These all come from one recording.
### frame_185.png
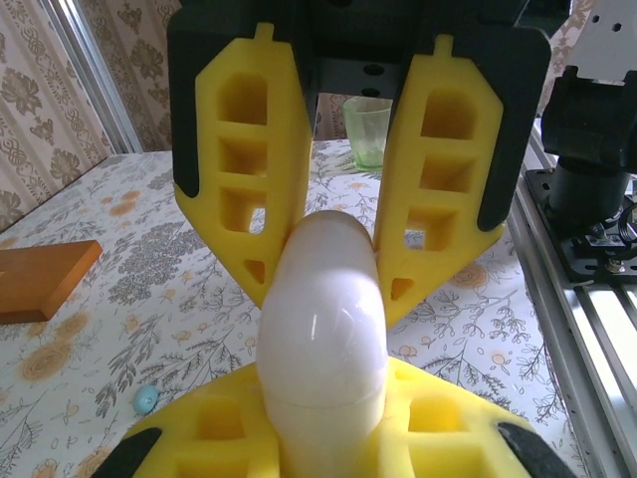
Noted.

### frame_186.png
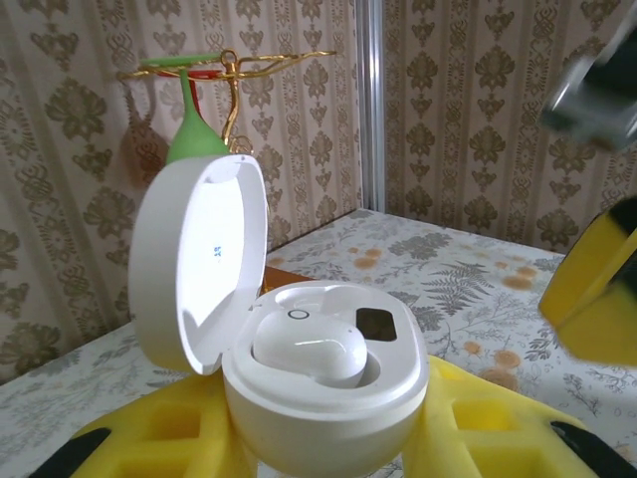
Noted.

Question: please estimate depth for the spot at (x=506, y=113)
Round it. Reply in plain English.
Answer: Roughly 68 cm from the viewpoint.

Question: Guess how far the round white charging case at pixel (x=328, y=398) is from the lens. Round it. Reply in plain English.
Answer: About 6 cm from the camera.

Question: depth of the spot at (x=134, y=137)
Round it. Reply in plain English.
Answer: Roughly 53 cm.

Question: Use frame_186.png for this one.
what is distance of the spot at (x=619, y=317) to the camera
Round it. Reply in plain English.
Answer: 13 cm, roughly.

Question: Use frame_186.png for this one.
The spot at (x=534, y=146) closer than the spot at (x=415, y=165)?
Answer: Yes

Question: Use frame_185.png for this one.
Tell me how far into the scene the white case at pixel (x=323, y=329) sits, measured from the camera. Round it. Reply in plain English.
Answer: Depth: 6 cm.

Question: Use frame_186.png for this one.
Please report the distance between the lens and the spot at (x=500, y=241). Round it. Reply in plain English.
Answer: Estimated at 71 cm.

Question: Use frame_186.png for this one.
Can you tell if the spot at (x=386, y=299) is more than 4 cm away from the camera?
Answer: Yes

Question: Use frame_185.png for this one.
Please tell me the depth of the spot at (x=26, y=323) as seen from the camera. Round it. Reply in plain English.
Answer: Depth: 40 cm.

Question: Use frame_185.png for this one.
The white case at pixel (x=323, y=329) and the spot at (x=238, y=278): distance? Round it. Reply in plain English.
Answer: Best guess: 4 cm.

